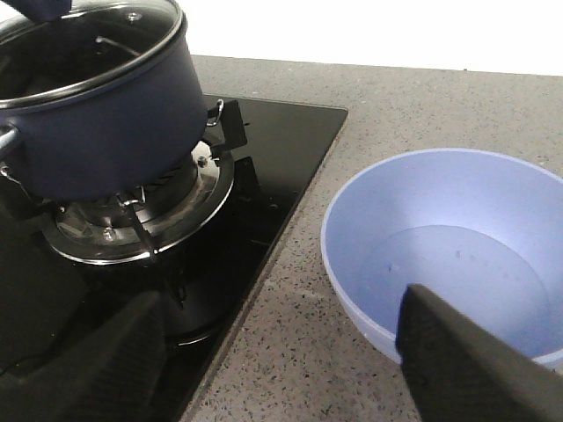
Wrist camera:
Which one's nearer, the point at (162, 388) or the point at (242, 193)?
The point at (162, 388).
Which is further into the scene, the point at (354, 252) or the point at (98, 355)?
The point at (354, 252).
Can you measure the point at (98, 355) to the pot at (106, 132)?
About 22.1 centimetres.
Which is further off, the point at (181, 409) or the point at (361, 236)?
The point at (361, 236).
